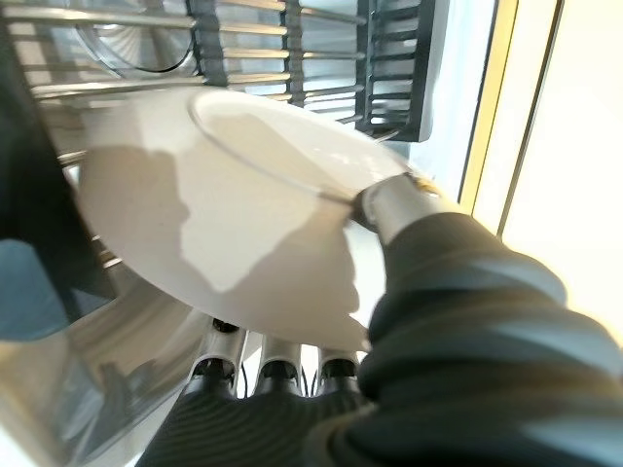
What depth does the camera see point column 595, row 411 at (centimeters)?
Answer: 3.6 centimeters
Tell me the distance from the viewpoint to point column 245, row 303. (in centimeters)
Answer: 9.1 centimeters
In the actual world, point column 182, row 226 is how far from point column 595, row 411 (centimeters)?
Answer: 9.6 centimeters
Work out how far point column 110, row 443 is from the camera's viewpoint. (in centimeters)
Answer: 13.2 centimeters
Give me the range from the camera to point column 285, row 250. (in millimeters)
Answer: 94 millimeters
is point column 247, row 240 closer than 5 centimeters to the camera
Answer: nope
